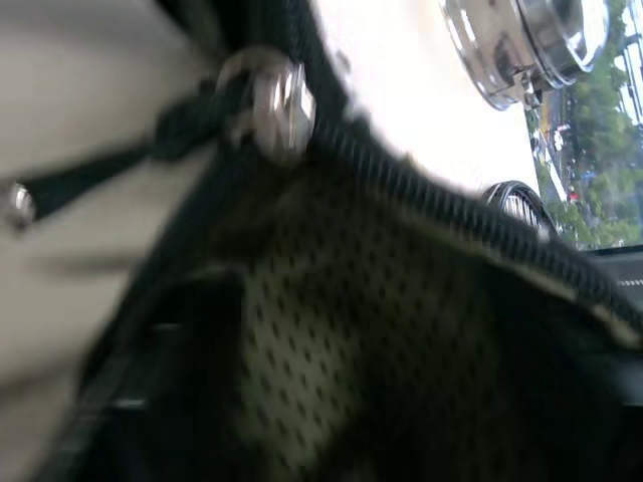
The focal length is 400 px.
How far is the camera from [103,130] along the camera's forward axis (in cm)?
10.4

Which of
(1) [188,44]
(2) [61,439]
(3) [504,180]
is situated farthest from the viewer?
(3) [504,180]

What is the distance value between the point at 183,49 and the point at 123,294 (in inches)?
3.52

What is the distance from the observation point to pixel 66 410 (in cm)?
9.7

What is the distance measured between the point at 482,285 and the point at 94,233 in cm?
9.6

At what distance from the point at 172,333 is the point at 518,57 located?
37.7 cm

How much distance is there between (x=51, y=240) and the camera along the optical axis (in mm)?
97

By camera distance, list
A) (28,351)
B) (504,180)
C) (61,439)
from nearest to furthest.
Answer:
(61,439), (28,351), (504,180)

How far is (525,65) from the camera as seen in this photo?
33.8cm

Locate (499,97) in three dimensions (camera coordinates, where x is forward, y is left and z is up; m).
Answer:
(0.378, -0.176, 0.139)

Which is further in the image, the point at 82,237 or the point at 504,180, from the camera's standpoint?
the point at 504,180

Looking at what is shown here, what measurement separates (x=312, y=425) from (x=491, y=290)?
60 millimetres

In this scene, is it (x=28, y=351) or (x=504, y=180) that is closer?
(x=28, y=351)

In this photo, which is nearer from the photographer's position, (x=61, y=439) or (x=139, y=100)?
(x=61, y=439)

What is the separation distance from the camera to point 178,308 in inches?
2.76

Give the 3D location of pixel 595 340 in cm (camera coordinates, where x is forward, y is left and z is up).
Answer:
(6.1, -4.4, -1.6)

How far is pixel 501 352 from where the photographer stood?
0.240 ft

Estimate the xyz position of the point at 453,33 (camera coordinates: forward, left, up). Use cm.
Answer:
(34.3, -12.0, 18.2)

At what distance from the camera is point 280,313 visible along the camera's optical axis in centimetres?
10.3

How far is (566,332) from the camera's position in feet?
0.209

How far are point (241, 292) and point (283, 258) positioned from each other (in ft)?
0.047

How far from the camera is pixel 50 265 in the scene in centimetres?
9.8
